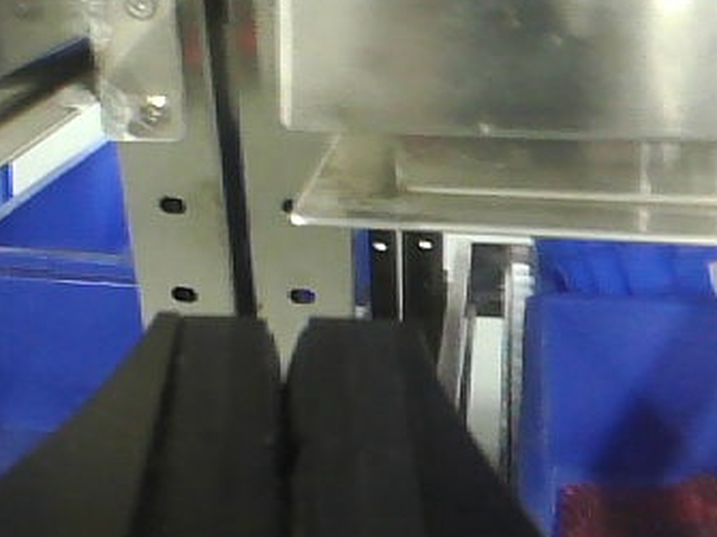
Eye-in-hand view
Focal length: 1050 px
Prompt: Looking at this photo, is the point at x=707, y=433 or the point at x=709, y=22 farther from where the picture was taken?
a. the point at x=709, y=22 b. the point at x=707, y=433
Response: b

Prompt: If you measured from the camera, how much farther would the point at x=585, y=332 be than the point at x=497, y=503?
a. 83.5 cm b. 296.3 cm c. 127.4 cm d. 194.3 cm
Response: a

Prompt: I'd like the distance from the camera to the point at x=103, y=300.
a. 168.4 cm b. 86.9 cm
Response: b

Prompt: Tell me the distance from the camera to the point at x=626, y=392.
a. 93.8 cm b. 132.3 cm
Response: a

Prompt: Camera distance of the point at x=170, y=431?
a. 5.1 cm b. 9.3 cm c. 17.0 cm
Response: b

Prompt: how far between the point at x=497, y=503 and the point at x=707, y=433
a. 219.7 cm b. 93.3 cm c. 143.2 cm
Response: b

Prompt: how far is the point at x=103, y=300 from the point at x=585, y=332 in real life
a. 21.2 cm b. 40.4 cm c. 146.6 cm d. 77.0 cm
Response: b

